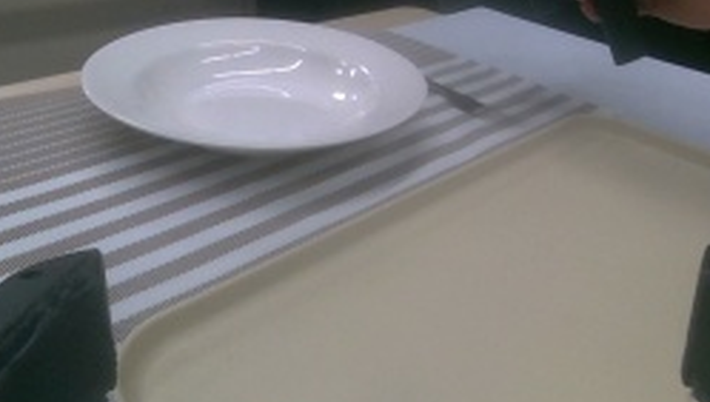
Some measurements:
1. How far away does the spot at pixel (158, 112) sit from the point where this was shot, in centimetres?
38.1
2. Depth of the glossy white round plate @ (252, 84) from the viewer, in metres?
0.447
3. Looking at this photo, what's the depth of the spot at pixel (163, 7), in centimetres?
165.3
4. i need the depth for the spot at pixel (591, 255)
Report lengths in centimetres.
31.4
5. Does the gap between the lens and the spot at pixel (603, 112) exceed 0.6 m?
no
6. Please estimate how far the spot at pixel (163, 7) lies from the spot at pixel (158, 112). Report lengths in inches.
55.3
